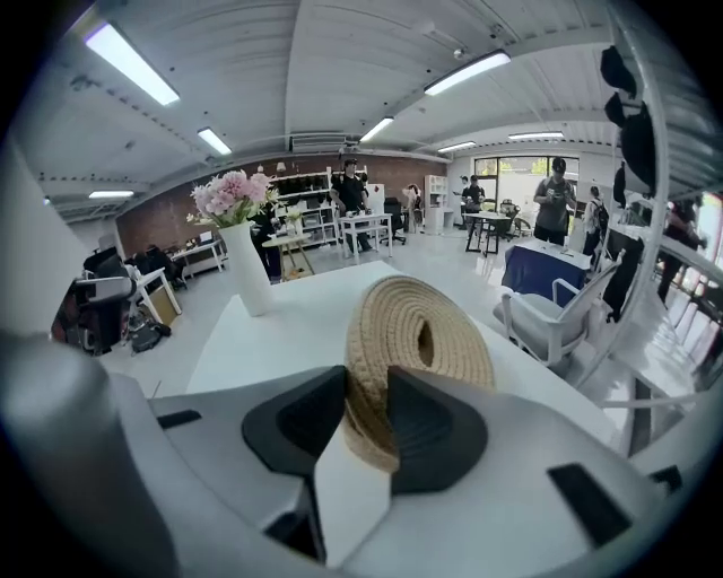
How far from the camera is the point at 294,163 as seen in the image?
3.48 meters

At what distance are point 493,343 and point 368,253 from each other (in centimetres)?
328.0

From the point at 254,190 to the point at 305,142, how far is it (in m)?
4.52

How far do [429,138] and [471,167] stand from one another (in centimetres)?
182.4

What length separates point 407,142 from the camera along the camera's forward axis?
4058mm

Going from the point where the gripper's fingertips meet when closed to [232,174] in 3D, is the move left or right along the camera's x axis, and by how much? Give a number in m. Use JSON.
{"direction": "left", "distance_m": 0.252}

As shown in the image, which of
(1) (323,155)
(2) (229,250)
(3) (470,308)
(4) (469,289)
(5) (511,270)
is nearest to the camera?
(2) (229,250)

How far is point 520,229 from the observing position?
3.38m

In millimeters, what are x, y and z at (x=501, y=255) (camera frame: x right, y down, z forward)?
(2596, -568, 2770)

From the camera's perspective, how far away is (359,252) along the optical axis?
355.7 cm

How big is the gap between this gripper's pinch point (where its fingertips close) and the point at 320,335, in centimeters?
24.9

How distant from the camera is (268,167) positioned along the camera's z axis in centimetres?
330.8

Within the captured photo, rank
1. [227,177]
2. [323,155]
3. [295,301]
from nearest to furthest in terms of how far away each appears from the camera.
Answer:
[227,177], [295,301], [323,155]

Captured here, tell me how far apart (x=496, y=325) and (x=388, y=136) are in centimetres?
490.8

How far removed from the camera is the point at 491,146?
10.784 ft

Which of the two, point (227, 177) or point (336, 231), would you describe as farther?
point (336, 231)

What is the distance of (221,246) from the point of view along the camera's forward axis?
370.6cm

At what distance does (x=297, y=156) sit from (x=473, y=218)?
14.050ft

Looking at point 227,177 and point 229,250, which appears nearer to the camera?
point 227,177

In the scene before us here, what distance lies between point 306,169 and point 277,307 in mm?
4525

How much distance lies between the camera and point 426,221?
4974 millimetres

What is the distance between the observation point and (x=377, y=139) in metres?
3.82

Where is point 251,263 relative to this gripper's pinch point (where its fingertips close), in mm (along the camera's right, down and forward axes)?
(-274, -105, 257)

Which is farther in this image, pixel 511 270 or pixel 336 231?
pixel 336 231

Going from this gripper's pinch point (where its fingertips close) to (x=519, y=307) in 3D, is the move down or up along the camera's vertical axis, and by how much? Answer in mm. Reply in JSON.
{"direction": "down", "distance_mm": 59}

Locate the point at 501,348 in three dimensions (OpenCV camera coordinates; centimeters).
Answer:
(24.2, 11.5, 24.9)

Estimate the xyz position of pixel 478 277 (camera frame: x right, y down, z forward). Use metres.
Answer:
(1.582, -0.111, 2.163)
